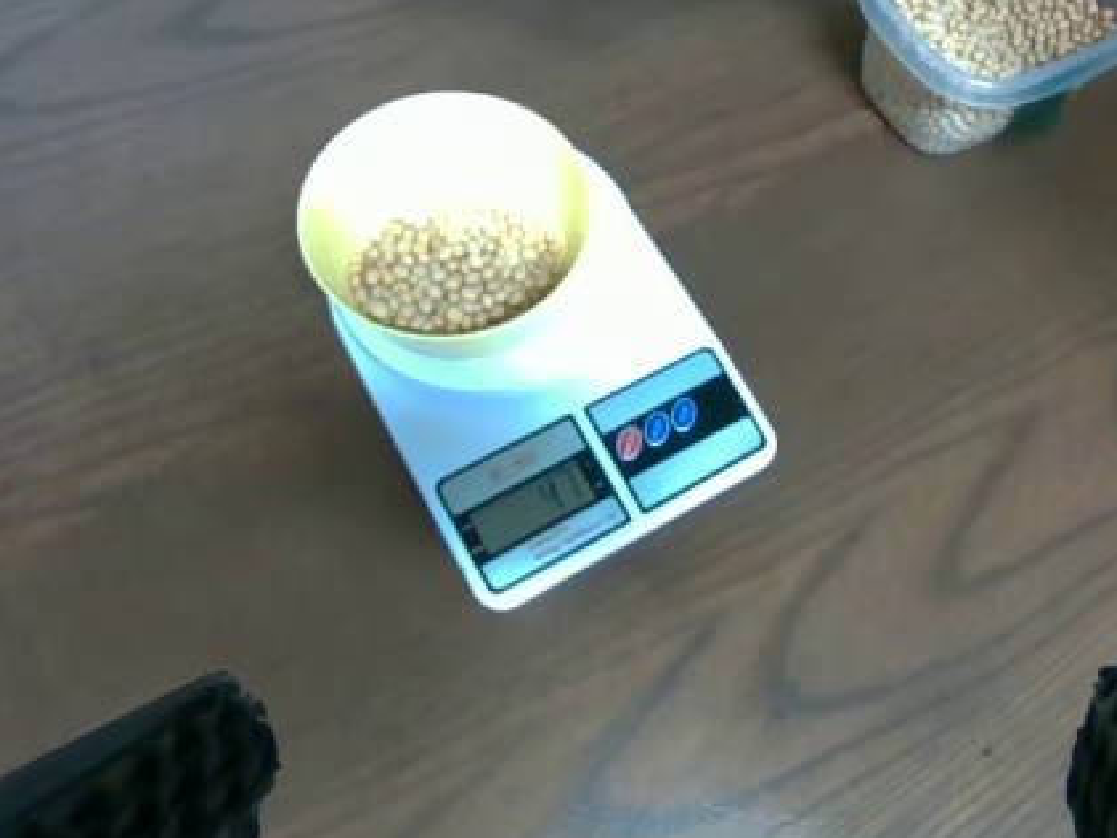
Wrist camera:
> The pale yellow bowl width?
[A] 5.8 cm
[B] 1.4 cm
[C] 2.9 cm
[D] 11.6 cm
[D]
> If you measured straight from the display at (x=553, y=494) to the white scale at (x=577, y=436) with a ruler, what would you get?
[A] 1.0 cm
[B] 1.6 cm
[C] 2.8 cm
[D] 4.8 cm
[C]
